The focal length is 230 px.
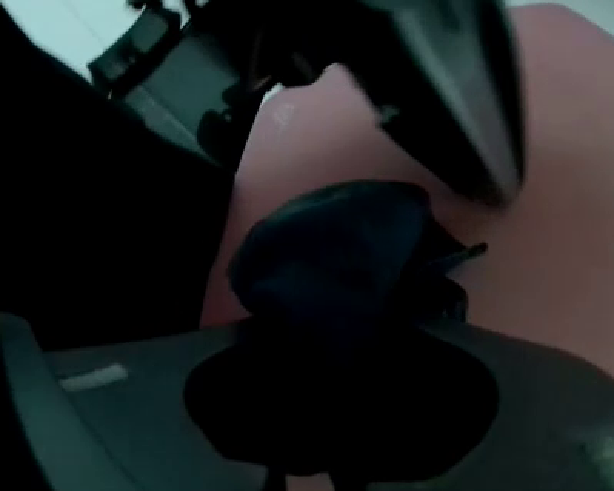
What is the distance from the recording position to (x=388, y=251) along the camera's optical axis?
9.6 cm

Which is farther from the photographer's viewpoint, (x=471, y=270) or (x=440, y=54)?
(x=471, y=270)

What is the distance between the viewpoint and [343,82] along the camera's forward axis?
207mm

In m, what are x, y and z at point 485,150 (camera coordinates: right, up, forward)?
(0.057, 0.028, 0.056)

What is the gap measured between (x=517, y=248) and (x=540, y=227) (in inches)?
0.64

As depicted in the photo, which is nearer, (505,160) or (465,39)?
(465,39)

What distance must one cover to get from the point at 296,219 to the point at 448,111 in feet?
0.238

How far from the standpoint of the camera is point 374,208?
3.88 inches

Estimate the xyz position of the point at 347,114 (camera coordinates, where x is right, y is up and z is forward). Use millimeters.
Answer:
(34, 118, 185)

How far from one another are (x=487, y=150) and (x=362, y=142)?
0.119 meters

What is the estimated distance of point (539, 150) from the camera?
0.082 meters

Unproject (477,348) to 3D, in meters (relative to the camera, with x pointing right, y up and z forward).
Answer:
(0.049, -0.034, 0.058)

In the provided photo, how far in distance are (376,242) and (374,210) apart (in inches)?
0.58

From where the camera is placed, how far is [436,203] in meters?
0.117

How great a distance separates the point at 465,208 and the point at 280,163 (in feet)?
0.548

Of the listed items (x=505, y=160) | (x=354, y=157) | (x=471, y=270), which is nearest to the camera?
(x=505, y=160)

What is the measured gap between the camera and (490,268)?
90 millimetres

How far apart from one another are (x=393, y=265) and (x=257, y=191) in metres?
0.164

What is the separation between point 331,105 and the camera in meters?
0.203

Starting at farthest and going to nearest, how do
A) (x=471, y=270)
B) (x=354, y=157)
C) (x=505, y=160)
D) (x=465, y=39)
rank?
(x=354, y=157) > (x=471, y=270) > (x=505, y=160) > (x=465, y=39)

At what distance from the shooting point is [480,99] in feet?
0.145

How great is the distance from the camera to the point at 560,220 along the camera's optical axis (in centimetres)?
7.1

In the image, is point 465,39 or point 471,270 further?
point 471,270
